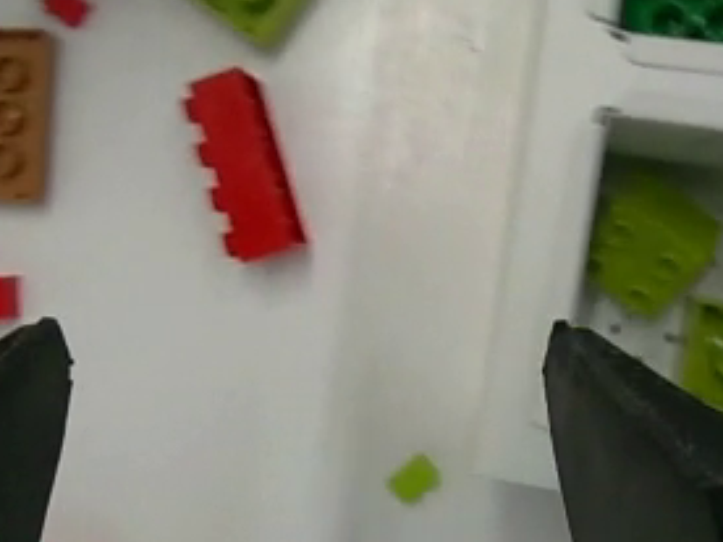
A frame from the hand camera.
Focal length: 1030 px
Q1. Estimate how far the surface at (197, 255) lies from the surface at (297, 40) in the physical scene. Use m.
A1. about 0.086 m

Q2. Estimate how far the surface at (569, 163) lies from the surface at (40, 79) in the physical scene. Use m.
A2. about 0.221 m

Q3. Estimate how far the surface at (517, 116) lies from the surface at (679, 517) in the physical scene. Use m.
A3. about 0.276 m

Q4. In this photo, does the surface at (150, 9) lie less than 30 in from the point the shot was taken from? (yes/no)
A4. yes

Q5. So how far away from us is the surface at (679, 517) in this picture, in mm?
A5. about 93 mm

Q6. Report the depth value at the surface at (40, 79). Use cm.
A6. about 37.0 cm

